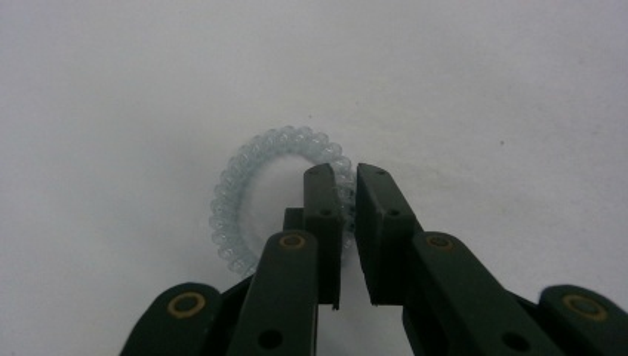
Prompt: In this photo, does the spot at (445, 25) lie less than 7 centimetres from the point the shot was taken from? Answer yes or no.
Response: No

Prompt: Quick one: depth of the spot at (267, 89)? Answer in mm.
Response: 117 millimetres

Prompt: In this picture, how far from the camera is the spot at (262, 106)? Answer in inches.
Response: 4.6 inches

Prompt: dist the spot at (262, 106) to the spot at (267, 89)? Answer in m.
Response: 0.006 metres

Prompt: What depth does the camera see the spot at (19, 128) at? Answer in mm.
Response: 122 millimetres

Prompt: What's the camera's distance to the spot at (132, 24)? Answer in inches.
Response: 4.8 inches

